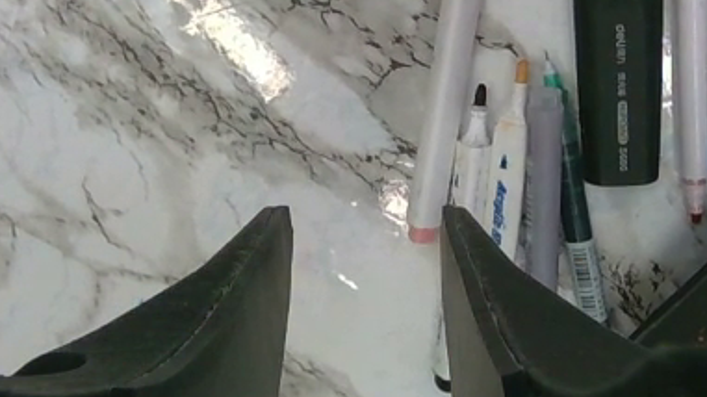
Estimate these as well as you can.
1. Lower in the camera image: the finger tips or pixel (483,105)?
The finger tips are lower in the camera image.
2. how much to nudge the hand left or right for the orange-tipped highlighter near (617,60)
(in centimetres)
The lateral offset of the orange-tipped highlighter near (617,60) from the gripper fingertips is 7.5 centimetres right.
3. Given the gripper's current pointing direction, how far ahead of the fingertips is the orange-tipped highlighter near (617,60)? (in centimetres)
The fingertips would draw even with the orange-tipped highlighter near (617,60) after a forward move of 8.0 centimetres.
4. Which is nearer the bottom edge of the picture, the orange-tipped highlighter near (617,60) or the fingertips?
The fingertips are nearer the bottom of the picture than the orange-tipped highlighter near (617,60).
